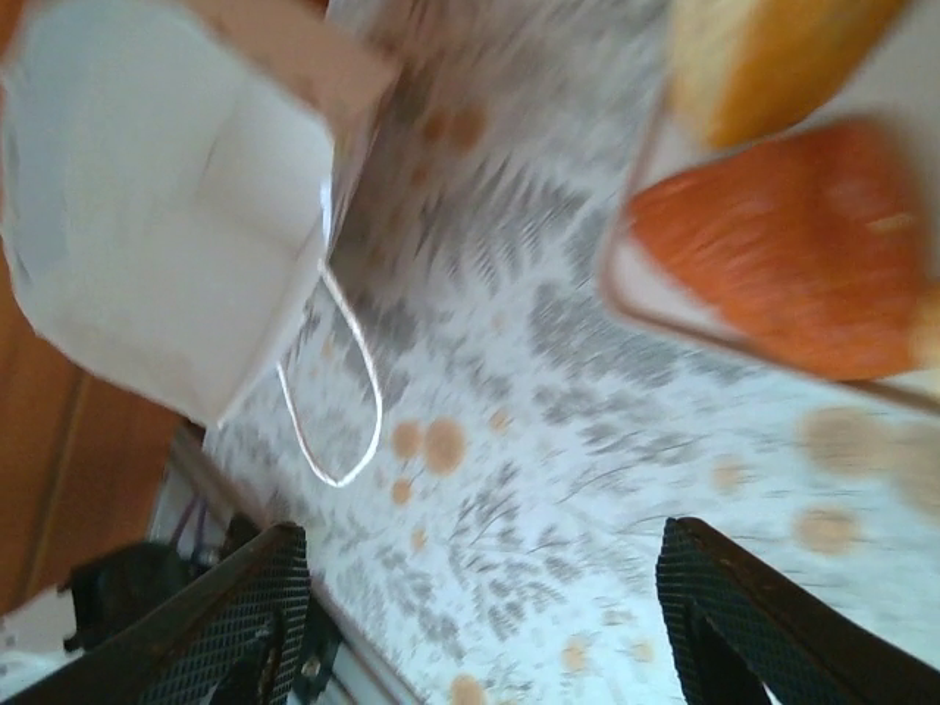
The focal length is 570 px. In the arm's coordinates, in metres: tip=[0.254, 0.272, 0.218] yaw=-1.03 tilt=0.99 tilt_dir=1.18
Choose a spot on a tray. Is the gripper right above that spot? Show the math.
Tray: pixel (896, 87)
Where the gripper would land: (810, 524)
Gap right in the picture ~ 0.062 m
Gap up in the picture ~ 0.180 m
Picture right, in the arm's axes = (cos(yaw), sin(yaw)) = (cos(-1.03), sin(-1.03)) = (0.515, -0.857)
Picture up, in the arm's axes = (-sin(yaw), cos(yaw)) = (0.857, 0.515)
Move = gap right * picture right + gap up * picture up = 0.062 * (0.515, -0.857) + 0.180 * (0.857, 0.515) = (0.186, 0.040) m
New position = tip + move = (0.254, 0.272) + (0.186, 0.040) = (0.440, 0.312) m
Length of the move = sqrt(0.186**2 + 0.040**2) = 0.190 m
Lined up (within 0.02 m)? 0.190 >= 0.02, so no
